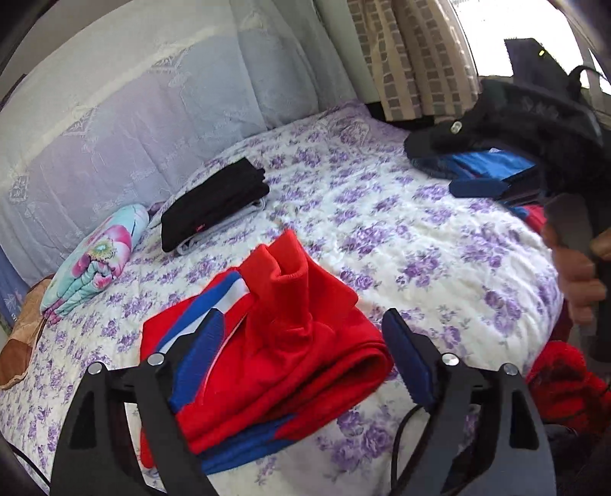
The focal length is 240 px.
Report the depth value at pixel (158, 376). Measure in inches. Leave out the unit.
2.4
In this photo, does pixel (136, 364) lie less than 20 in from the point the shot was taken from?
yes
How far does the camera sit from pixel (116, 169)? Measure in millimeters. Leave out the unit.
664
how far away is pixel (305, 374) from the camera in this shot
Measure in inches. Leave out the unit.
5.3
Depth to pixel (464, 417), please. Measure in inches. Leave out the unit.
1.6
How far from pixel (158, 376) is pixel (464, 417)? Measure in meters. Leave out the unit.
0.096
